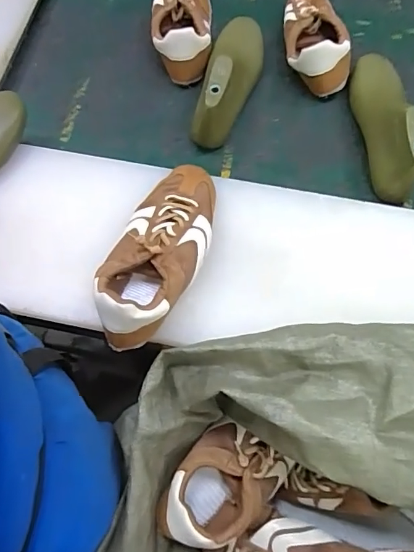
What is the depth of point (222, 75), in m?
0.66
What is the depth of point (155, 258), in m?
0.49
